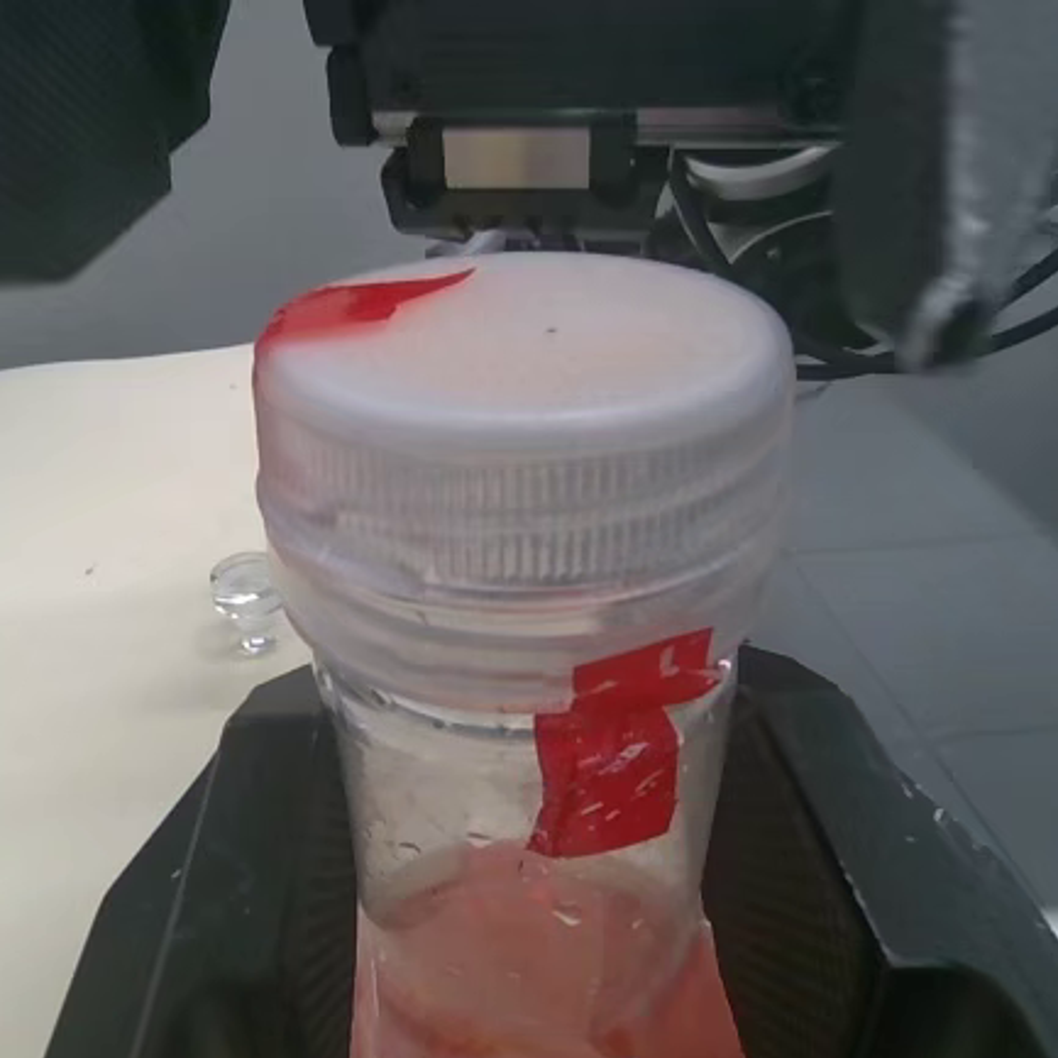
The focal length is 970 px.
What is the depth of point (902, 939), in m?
0.055
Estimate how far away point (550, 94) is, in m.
0.100
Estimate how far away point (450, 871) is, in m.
0.074
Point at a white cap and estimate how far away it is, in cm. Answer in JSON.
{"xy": [519, 482], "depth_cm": 5.7}
